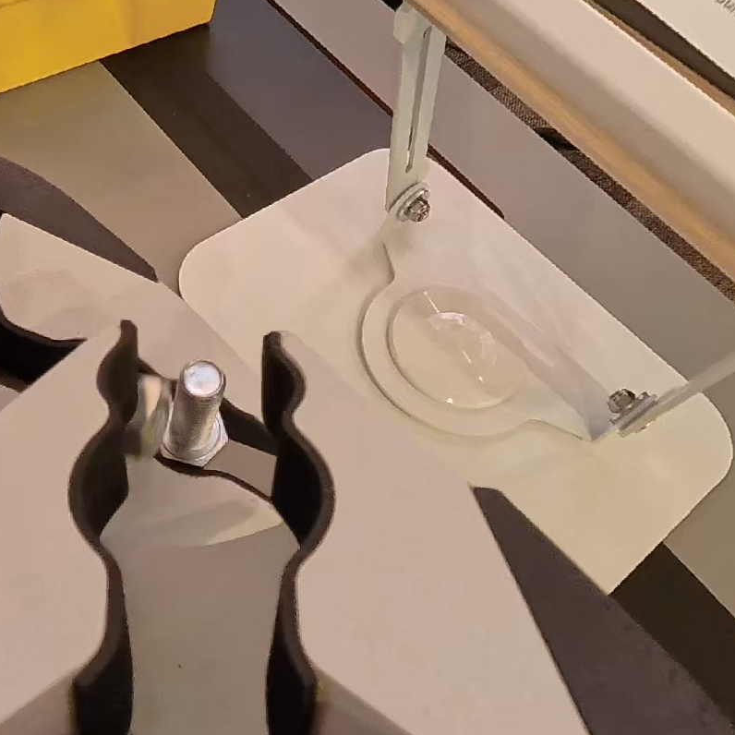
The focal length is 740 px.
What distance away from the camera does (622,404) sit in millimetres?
341

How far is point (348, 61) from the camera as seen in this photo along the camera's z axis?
454 millimetres

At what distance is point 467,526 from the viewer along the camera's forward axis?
0.302 feet

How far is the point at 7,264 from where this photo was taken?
15.8cm

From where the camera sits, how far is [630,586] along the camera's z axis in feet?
1.068

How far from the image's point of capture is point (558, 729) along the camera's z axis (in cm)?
7.0
